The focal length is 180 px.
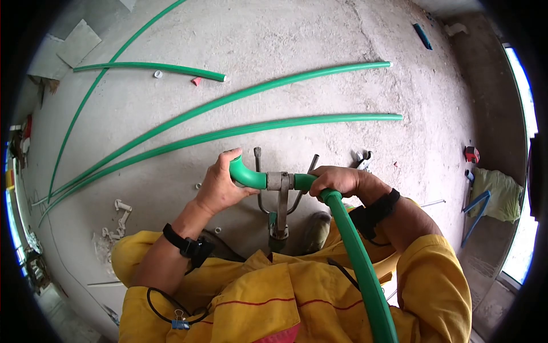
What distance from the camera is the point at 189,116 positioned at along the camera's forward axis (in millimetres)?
518

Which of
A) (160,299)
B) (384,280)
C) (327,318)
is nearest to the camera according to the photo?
(327,318)

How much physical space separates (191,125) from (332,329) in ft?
2.037

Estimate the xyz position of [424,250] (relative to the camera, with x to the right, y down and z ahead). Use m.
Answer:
(0.235, 0.113, 0.178)

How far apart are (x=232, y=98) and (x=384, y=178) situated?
634 mm

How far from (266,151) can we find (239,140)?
9.5 cm

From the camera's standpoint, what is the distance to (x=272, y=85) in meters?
0.522

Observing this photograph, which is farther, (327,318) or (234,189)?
(234,189)

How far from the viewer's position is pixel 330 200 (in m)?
0.302

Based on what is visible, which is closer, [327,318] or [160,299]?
[327,318]

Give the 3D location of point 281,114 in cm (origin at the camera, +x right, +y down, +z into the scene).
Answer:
(2.5, -20.1, 54.1)

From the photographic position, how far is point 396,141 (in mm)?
582

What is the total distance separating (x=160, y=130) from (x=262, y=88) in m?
0.389

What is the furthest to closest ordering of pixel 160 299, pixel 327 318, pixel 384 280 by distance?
pixel 384 280 → pixel 160 299 → pixel 327 318

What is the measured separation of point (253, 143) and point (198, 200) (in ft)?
0.957

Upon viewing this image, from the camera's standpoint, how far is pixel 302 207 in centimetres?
59.8

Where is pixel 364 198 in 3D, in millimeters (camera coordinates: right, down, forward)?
(176, 42, 308)

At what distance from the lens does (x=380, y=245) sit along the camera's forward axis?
0.293 metres

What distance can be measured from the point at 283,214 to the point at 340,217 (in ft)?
0.470

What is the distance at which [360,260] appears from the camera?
7.15 inches

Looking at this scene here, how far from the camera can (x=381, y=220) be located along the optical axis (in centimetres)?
27.8

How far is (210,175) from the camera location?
0.308 m
